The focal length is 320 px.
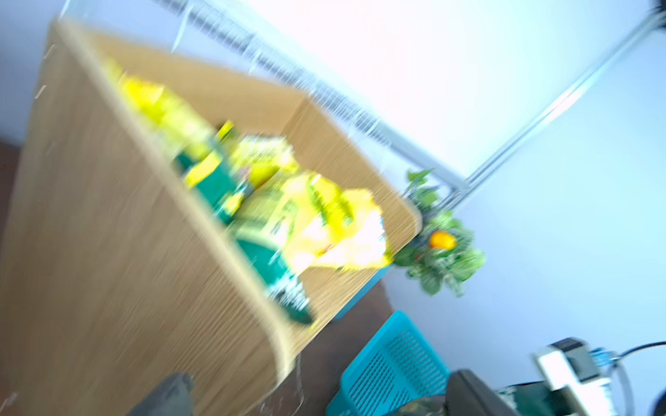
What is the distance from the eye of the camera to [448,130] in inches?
34.42

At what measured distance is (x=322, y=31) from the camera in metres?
0.617

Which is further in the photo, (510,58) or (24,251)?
(510,58)

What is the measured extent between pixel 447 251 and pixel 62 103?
60.4 cm

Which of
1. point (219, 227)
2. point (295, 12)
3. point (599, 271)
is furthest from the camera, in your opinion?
point (599, 271)

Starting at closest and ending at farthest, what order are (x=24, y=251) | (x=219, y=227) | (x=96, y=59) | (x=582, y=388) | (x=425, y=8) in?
(x=219, y=227) → (x=96, y=59) → (x=24, y=251) → (x=582, y=388) → (x=425, y=8)

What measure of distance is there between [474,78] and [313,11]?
0.427m

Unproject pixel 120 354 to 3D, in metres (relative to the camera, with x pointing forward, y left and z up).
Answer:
(0.220, 0.153, -0.098)

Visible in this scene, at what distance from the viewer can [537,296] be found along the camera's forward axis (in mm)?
830

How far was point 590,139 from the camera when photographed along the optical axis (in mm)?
837

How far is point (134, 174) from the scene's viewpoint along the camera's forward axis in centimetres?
18.0

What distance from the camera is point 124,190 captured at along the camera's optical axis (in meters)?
0.187

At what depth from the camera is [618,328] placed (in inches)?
28.30

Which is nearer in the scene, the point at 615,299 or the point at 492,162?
the point at 615,299

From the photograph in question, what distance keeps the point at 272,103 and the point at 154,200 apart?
0.276 meters

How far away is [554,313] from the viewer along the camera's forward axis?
0.801m

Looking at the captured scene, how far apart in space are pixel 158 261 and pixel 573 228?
93.3 centimetres

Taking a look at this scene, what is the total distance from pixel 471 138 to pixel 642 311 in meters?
0.506

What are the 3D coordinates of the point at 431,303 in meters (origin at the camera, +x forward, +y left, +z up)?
(1.007, -0.299, -0.274)

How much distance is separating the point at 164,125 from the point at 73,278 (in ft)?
0.463

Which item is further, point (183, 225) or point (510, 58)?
point (510, 58)

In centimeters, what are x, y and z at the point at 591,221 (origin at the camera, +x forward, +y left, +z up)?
(79.8, -61.0, -2.8)

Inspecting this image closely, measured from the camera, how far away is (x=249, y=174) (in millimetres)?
293
